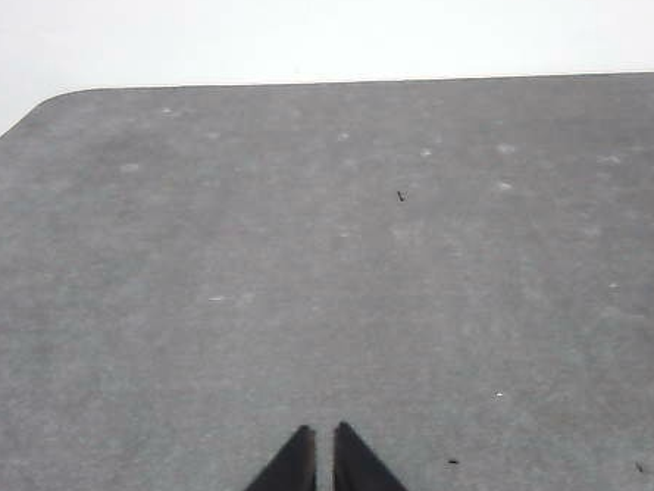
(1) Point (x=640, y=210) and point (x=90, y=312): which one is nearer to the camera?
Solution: Point (x=90, y=312).
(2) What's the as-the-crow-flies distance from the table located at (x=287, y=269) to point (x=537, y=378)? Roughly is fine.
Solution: 159 millimeters.
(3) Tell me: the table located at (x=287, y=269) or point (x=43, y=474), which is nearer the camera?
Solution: Point (x=43, y=474).
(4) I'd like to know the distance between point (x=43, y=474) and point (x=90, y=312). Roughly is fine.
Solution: 114 millimeters.
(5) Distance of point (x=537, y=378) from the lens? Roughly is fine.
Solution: 309 millimeters.
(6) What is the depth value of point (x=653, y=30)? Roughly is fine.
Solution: 702 millimeters.
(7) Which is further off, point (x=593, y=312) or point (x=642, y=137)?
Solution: Point (x=642, y=137).
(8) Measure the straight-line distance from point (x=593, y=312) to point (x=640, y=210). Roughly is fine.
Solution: 133 millimeters.
